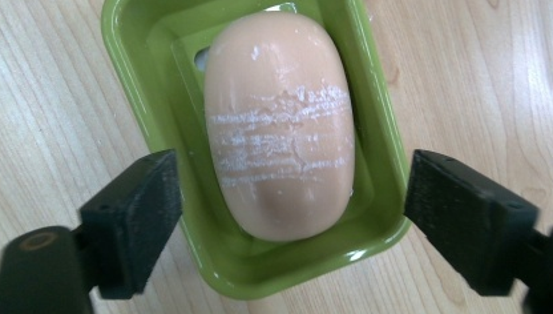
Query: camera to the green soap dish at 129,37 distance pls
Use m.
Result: 0.108
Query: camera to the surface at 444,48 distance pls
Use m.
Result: 0.147
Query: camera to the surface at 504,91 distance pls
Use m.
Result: 0.153
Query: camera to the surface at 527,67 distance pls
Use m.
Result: 0.152
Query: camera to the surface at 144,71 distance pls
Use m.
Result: 0.112
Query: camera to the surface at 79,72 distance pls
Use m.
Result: 0.131
